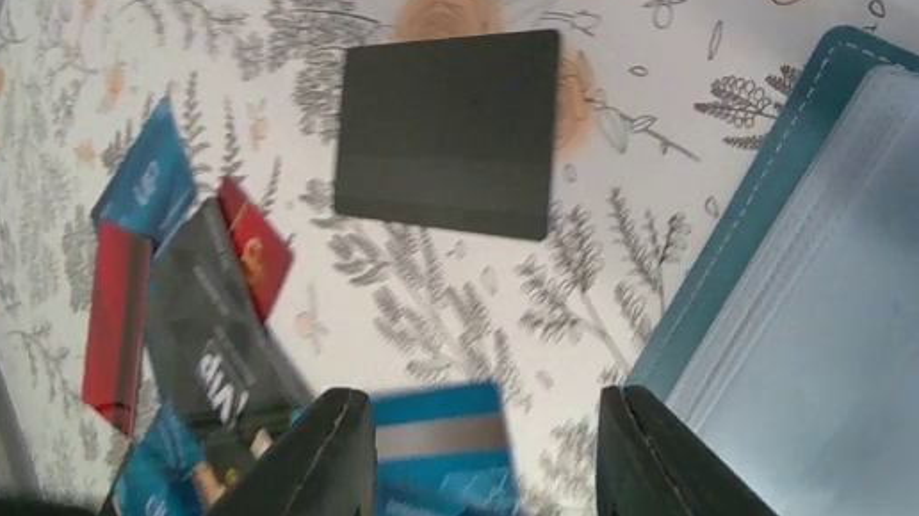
If the blue credit card at <442, 433> were slid to the dark card at <447, 102>, which way would it move in the image, down or up?
up
From the camera's perspective, does the hand sit right or left of the blue credit card at <442, 433>?
right
Do the jaws appear to the left of the dark card at <447, 102>?
No
